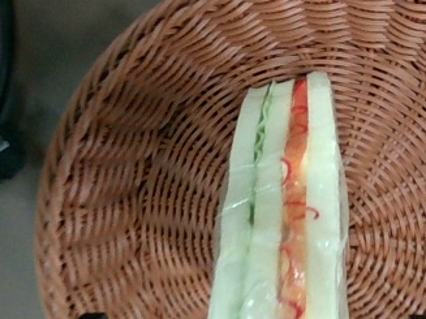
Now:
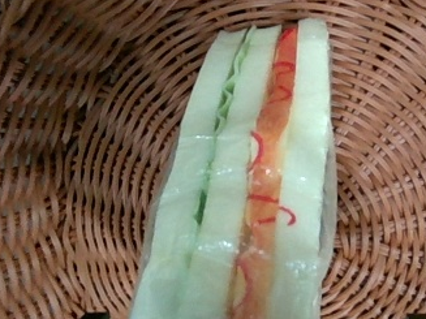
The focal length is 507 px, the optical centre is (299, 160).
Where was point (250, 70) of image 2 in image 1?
[275, 114]
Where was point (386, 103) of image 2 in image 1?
[380, 128]
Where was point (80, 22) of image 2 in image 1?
[146, 93]
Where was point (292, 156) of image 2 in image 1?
[312, 172]
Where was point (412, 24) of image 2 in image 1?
[393, 66]
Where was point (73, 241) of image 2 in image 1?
[148, 263]
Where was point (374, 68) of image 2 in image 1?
[368, 102]
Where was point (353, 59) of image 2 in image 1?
[351, 97]
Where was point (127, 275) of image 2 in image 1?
[192, 286]
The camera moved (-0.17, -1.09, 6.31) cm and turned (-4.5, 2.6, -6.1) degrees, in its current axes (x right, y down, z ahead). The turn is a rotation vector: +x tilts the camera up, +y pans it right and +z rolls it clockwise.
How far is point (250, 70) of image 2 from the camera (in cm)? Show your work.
Match in image 1: (275, 114)
Lens distortion: small
With the camera's turn undone = (275, 114) rotated by (4.5, -2.6, 6.1) degrees = (259, 70)
Parallax in x = 259 − 250 = 9 px, too small to triangulate
Depth by eye ≈ 18.5 cm
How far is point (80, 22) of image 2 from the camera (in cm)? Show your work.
Match in image 1: (146, 93)
Lens distortion: small
With the camera's turn undone = (146, 93) rotated by (4.5, -2.6, 6.1) degrees = (128, 33)
Parallax in x = 128 − 80 = 48 px
Pixels from centre = 128 − 299 = -171 px
Depth = (focal length × move right − pixels from centre × move ahead) / parallax = (507 × (-0.17) − (-171) × 6.31) / 48 = (-86.19 − (-1079.01)) / 48 = 992.82 / 48 = 20.7 cm
